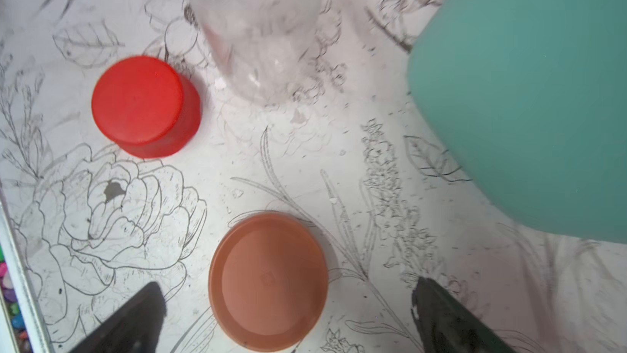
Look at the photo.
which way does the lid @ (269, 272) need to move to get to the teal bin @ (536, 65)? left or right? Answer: Right
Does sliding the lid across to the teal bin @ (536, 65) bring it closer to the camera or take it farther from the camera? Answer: Closer
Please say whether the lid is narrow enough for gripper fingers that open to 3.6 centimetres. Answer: No
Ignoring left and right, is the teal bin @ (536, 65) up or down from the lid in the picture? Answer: Up
